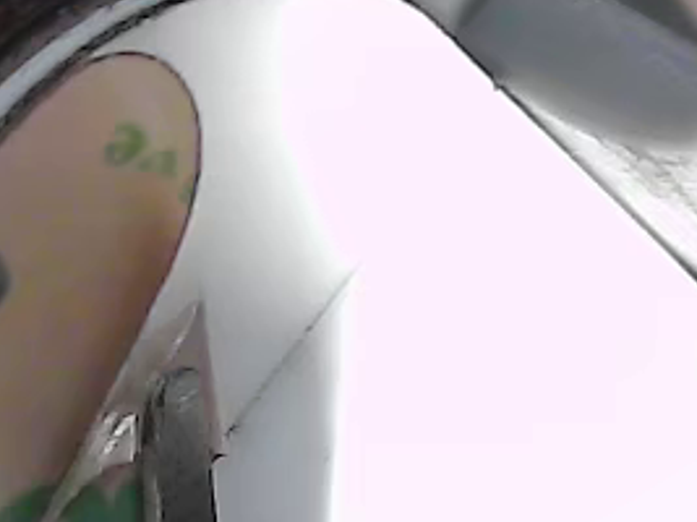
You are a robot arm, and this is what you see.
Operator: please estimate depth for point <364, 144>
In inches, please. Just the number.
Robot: 4.4
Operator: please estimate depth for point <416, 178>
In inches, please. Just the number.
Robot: 4.6
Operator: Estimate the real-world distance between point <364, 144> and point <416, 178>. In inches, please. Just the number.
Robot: 0.3
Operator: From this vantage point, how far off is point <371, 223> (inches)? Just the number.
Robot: 4.6
